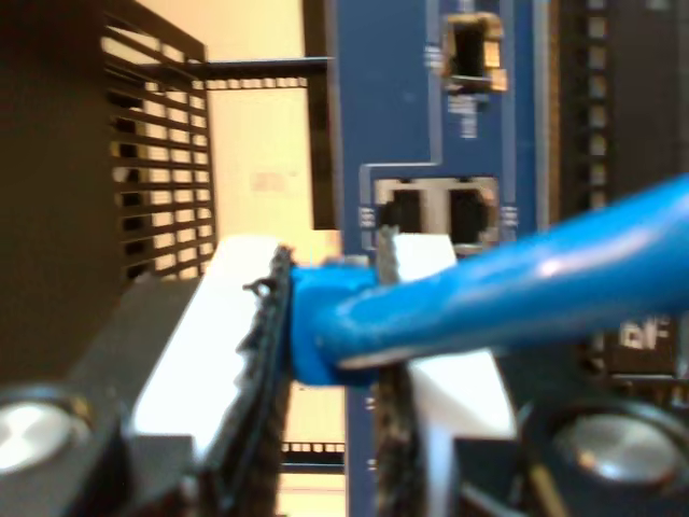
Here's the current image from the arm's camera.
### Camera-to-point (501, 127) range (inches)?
5.6 inches.

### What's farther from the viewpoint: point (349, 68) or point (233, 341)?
Point (349, 68).

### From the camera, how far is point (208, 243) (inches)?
21.4 inches.

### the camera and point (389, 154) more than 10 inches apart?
No.

